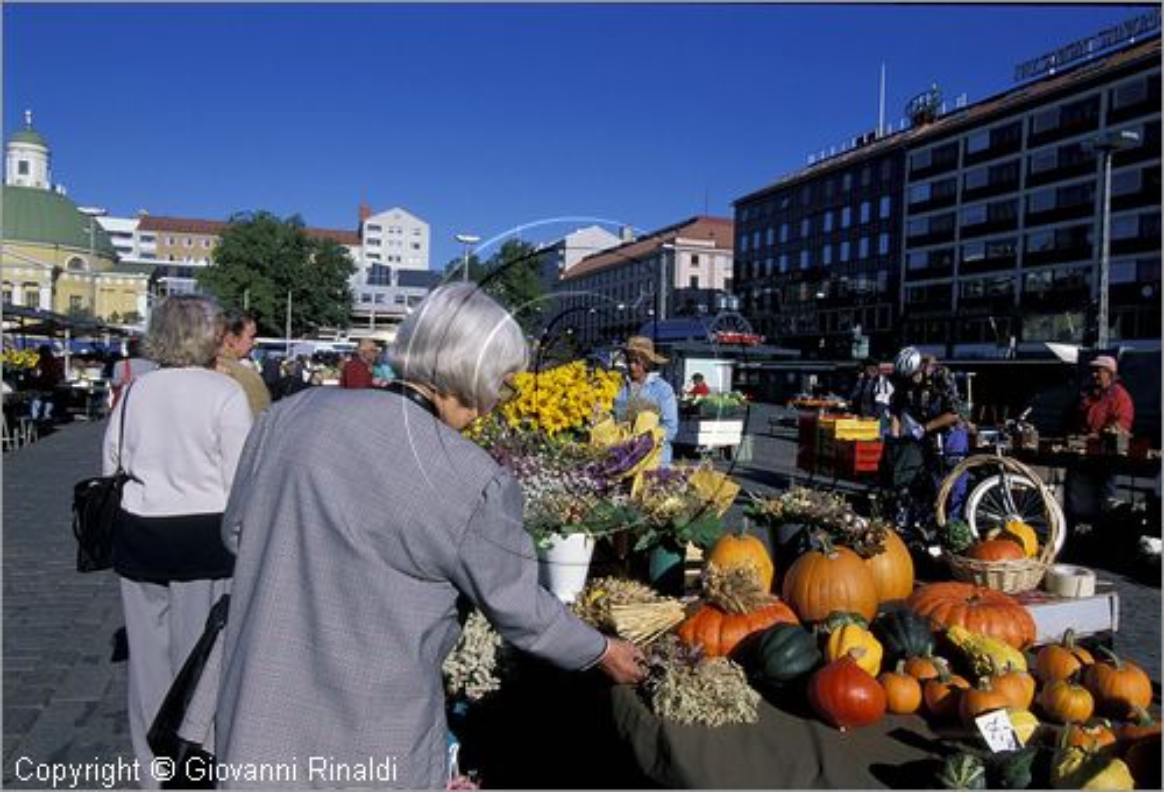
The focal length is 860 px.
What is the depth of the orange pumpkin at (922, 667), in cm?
273.6
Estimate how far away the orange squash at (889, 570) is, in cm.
368.2
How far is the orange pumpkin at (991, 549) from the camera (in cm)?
381.2
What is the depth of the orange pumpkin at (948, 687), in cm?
259.4
